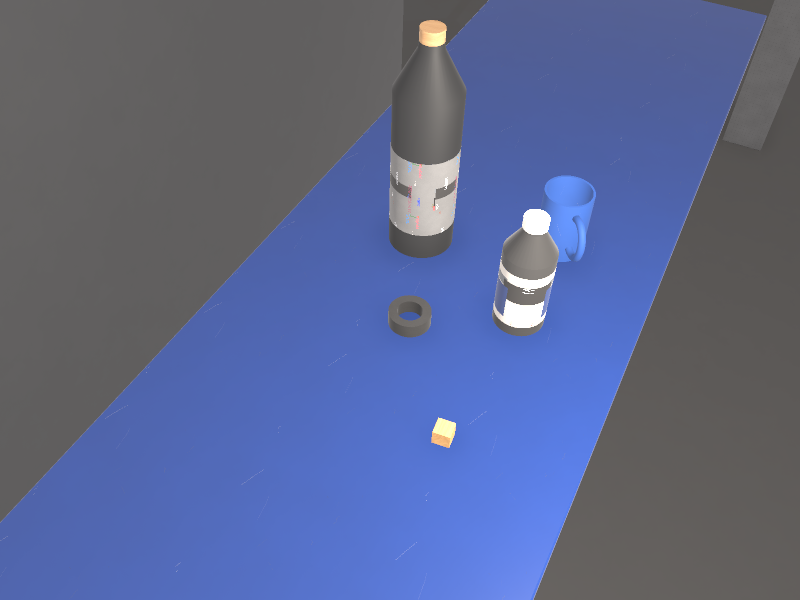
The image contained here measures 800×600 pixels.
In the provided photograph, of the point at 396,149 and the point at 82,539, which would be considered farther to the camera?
the point at 396,149

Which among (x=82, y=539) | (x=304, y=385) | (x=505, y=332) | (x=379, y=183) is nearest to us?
(x=82, y=539)

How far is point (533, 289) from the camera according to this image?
3.115ft

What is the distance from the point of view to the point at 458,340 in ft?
3.285

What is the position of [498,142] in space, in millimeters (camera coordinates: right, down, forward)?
(155, -248, 1289)

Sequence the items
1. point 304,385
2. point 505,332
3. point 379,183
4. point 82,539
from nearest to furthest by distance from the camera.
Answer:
point 82,539 → point 304,385 → point 505,332 → point 379,183

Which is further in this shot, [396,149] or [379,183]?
[379,183]

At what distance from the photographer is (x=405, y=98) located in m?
0.939

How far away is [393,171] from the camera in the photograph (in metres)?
1.028

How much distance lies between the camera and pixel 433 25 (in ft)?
2.981

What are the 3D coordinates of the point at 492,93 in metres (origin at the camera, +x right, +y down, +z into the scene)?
(0.157, -0.350, 1.387)

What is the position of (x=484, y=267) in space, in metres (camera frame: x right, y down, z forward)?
(0.113, -0.043, 1.092)

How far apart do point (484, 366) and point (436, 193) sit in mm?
225

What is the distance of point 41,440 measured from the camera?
1.305m

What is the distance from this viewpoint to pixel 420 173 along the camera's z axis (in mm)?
999

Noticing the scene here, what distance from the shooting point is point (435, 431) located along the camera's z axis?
2.897ft

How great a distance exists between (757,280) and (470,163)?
60.49 inches

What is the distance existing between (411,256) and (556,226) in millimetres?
195

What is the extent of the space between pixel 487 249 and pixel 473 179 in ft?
0.505

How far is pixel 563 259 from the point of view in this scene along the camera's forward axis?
110.0cm

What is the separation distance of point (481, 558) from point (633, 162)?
711mm

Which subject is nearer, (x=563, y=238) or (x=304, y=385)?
(x=304, y=385)

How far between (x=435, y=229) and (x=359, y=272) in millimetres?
115
